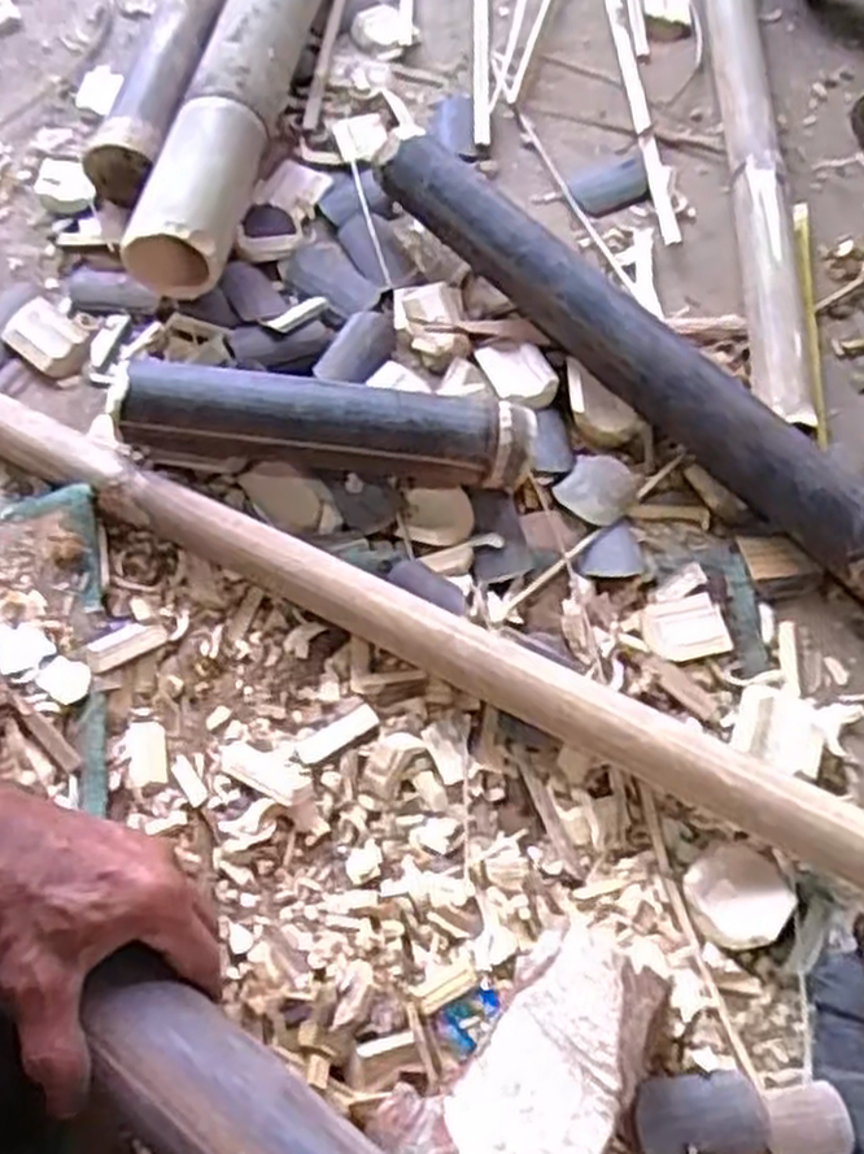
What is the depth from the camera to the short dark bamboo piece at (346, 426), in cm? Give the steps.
Edges: (107, 402), (534, 450)
True span across the line of sight ~ 28.1 cm
Span in pixels = sqrt((534 - 107)**2 + (450 - 402)**2) = 430 px
Focal length ~ 990 px
Distance = focal length * true span / span in pixels = 990 * 28.1 / 430 = 64.7 cm
